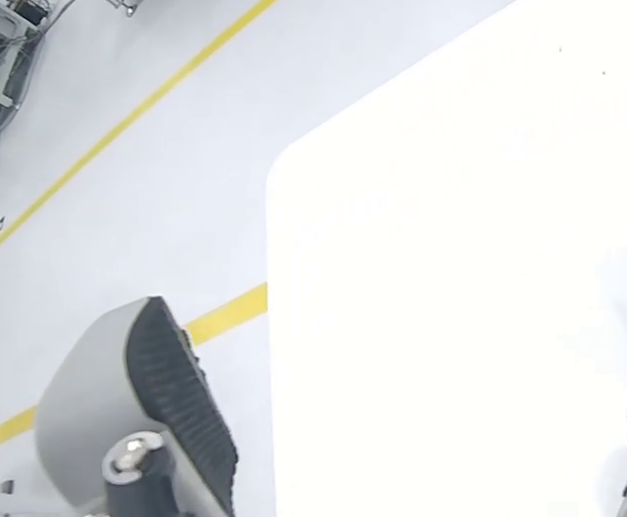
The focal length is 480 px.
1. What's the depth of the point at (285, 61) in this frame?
The depth is 194.8 centimeters.
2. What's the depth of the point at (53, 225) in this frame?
The depth is 285.7 centimeters.
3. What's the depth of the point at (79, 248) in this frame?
The depth is 253.2 centimeters.
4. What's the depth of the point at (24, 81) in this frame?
The depth is 446.0 centimeters.
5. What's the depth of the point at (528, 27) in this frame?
The depth is 45.0 centimeters.
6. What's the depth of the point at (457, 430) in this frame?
The depth is 34.5 centimeters.
